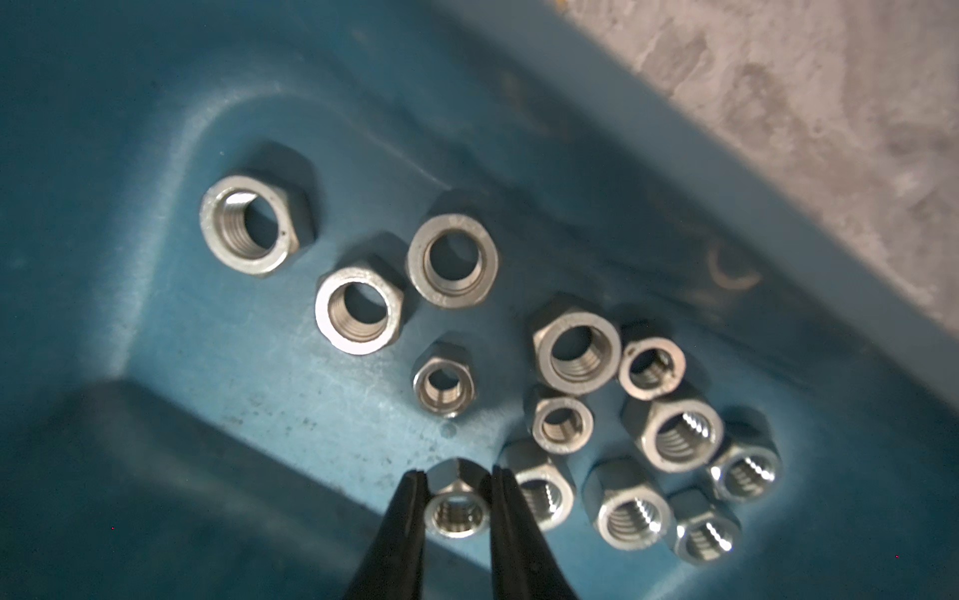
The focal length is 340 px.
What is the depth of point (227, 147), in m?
0.090
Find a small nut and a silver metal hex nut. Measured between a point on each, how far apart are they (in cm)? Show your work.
Small nut: at (541, 471), depth: about 10.7 cm
Silver metal hex nut: at (704, 536), depth: about 11.9 cm
Difference in the image plane: about 6.7 cm
Depth difference = 11.9 - 10.7 = 1.2 cm
Distance = sqrt(difference in the image plane^2 + depth difference^2) = sqrt(6.7^2 + 1.2^2) = 6.8 cm
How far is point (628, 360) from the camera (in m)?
0.098
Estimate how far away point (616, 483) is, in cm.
11.1
